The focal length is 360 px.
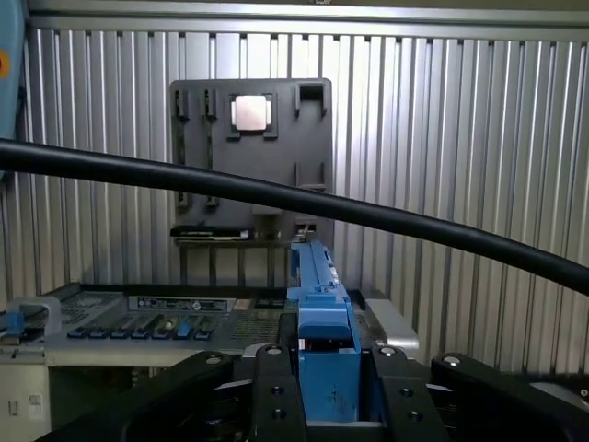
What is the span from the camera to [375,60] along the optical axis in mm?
464

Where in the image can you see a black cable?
(277, 193)

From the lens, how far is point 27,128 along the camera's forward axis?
46.9cm

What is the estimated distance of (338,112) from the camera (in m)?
0.47

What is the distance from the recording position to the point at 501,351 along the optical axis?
505 mm

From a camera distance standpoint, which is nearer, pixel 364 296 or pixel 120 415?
pixel 120 415

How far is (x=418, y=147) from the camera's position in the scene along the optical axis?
474 mm

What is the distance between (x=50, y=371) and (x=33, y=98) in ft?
1.14

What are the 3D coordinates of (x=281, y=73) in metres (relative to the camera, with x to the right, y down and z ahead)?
(-0.017, -0.194, 0.462)

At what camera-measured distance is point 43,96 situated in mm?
464

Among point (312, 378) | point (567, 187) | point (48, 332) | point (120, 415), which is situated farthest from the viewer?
point (567, 187)

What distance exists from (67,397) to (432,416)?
0.41 meters

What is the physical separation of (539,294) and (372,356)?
504 mm

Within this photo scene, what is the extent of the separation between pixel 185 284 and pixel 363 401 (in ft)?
1.34

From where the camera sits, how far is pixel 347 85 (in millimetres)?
466

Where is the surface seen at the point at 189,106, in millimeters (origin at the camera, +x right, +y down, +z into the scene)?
(-133, -150, 457)

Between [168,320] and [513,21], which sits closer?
[168,320]

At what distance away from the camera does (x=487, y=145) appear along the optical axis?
0.48 meters
